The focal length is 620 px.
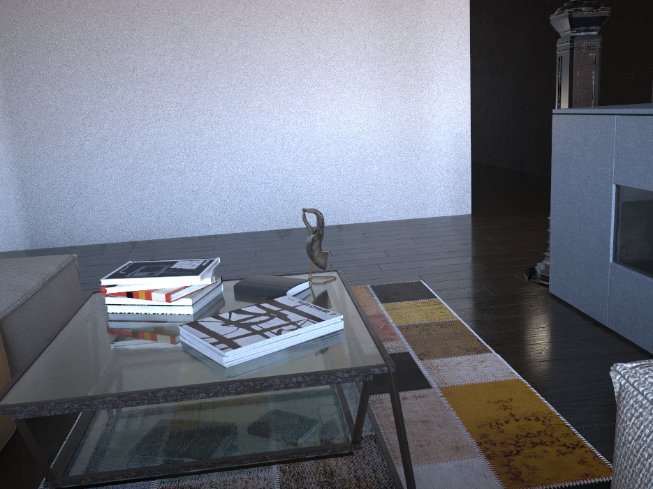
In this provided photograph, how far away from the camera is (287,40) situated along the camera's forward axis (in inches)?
178

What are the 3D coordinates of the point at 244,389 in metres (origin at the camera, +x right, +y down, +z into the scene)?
(-0.16, 0.28, 1.20)

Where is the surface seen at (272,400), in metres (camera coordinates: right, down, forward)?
(-0.13, 0.39, 1.56)

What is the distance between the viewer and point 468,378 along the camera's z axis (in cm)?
203

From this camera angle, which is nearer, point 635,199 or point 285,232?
point 635,199

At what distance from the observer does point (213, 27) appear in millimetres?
4434

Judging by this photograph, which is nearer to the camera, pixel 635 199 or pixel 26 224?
pixel 635 199

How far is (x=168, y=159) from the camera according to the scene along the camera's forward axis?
4.59m

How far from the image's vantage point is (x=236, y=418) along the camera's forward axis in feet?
4.83

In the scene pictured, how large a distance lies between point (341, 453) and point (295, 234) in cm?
334

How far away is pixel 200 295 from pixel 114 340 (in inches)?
10.8

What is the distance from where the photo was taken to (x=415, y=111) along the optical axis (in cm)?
473

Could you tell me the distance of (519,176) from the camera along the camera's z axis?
23.1 feet

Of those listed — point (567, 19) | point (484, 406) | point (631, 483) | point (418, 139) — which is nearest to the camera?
point (631, 483)

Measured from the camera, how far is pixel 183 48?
4439mm

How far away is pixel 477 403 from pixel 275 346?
826mm

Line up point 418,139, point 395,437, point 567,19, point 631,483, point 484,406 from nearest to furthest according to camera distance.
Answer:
point 631,483, point 395,437, point 484,406, point 567,19, point 418,139

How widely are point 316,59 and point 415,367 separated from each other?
120 inches

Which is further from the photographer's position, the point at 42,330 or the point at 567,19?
the point at 567,19

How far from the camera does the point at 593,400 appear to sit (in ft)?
6.07

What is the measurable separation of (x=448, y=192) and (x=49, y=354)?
12.8 feet

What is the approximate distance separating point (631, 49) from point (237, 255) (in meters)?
3.73

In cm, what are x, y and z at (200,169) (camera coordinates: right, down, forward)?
(-94, -56, 463)
